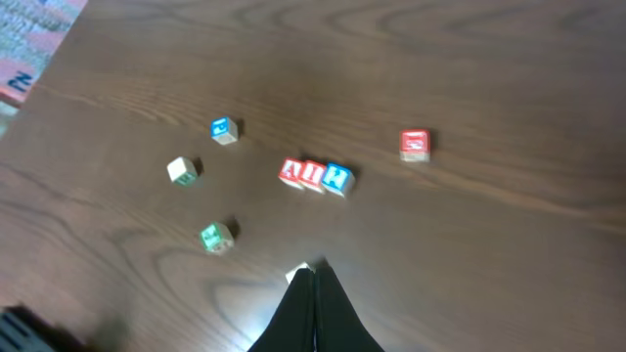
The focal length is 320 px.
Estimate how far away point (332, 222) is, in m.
0.42
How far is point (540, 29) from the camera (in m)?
0.41
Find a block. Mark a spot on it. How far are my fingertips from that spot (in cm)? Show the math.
Where the fingertips would meet: pixel (309, 290), depth ≈ 9.5 cm
Block: pixel (225, 133), depth ≈ 48.5 cm
Forward = object depth − fingertip depth = 48.5 − 9.5 = 39.0 cm
Right of the fingertips ≈ -12.9 cm
Down from the fingertips ≈ -9.7 cm
Straight-line distance = √(forward² + right² + down²) = √(39.0² + (-12.9)² + (-9.7)²) = 42.2 cm
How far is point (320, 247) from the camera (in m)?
0.41
